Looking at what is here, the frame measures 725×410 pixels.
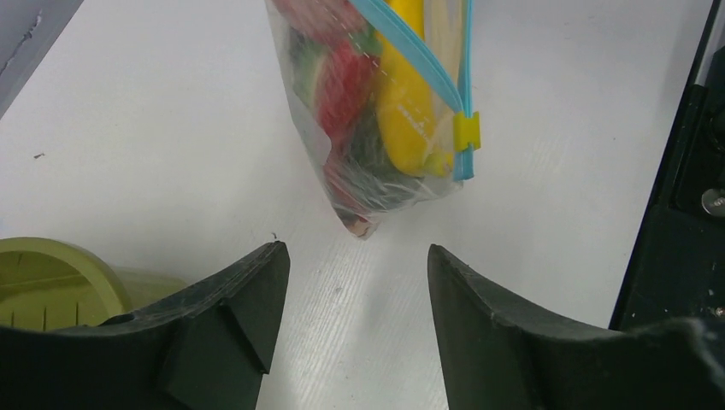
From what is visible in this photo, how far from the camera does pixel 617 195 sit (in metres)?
0.370

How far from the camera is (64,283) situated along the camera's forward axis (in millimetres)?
346

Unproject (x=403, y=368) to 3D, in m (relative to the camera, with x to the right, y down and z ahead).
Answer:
(0.033, 0.149, 0.345)

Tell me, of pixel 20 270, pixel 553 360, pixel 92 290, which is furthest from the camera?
pixel 92 290

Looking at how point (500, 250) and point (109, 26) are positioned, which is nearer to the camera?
point (500, 250)

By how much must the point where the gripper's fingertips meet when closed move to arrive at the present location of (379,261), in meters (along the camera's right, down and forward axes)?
(0.016, 0.035, 0.218)

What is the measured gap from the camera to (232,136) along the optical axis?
406 millimetres

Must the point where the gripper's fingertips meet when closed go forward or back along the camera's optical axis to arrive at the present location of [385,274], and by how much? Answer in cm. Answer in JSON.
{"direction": "forward", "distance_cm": 21.5}

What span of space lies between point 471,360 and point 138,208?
411 millimetres

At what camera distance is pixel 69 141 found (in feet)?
1.365

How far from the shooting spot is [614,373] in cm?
4.1

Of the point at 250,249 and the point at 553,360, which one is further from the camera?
the point at 250,249

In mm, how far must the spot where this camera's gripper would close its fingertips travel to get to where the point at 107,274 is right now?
163

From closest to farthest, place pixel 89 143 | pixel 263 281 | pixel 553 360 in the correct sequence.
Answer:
1. pixel 553 360
2. pixel 263 281
3. pixel 89 143

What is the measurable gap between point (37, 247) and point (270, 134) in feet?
0.761

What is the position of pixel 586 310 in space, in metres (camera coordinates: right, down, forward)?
(0.207, 0.096, 0.348)

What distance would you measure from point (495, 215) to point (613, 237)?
0.380ft

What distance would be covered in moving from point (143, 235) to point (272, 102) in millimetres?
197

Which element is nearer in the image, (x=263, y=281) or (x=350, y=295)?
(x=263, y=281)

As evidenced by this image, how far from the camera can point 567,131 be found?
15.23 inches

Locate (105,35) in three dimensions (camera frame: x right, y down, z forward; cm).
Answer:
(-31.8, -21.1, 44.5)

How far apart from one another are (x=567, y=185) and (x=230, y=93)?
1.234 ft

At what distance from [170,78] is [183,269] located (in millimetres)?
223

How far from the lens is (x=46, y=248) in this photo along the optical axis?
0.216 metres

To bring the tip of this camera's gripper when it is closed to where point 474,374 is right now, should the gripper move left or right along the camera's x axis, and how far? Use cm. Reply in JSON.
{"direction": "right", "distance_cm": 2.9}

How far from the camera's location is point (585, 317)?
0.346 m

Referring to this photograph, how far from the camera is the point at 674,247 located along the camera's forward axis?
1.165 feet
